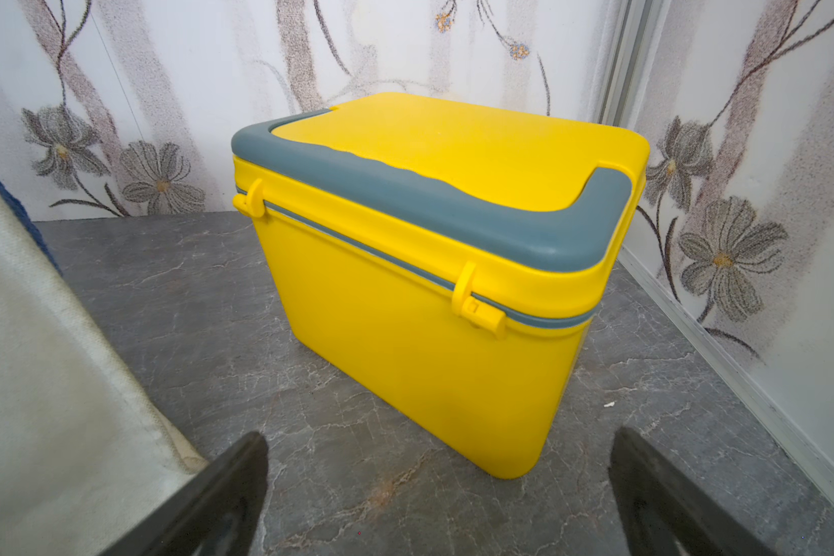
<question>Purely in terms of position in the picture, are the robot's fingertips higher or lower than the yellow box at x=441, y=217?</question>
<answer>The robot's fingertips are lower in the picture.</answer>
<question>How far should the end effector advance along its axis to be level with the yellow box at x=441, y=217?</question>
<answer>About 0.065 meters along the axis.</answer>
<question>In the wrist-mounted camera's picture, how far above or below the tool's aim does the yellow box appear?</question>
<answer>Just 0.041 meters up.</answer>
